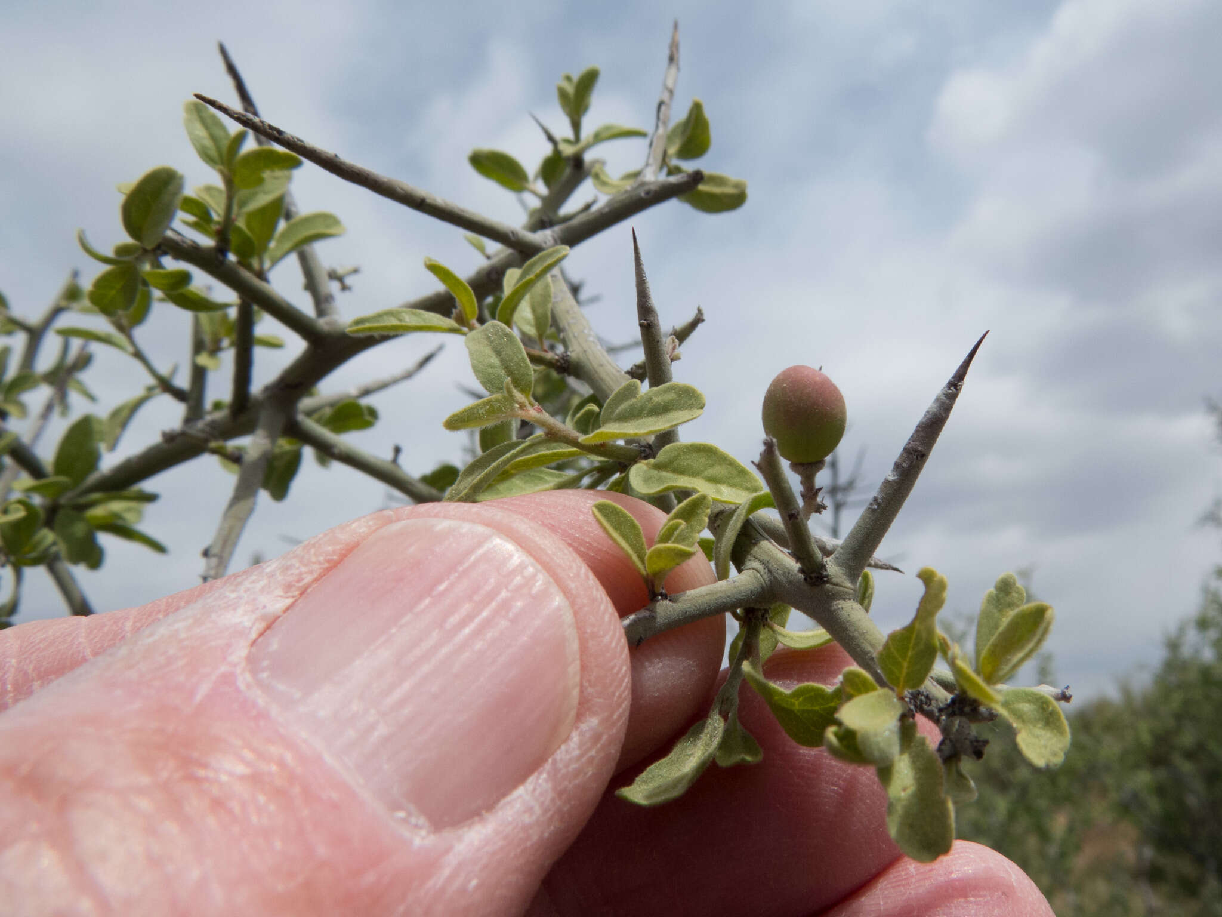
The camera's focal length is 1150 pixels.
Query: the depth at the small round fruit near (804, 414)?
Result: 6.4 centimeters
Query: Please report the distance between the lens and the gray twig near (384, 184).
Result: 7.1 centimeters
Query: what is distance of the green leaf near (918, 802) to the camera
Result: 5.1 centimeters
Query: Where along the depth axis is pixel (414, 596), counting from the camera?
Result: 6.8 centimeters
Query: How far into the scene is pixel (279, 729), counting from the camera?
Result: 6.2 centimeters
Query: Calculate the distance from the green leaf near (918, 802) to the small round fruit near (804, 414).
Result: 2.2 centimeters
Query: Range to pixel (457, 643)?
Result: 6.7 centimeters
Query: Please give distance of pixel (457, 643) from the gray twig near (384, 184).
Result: 2.9 centimeters
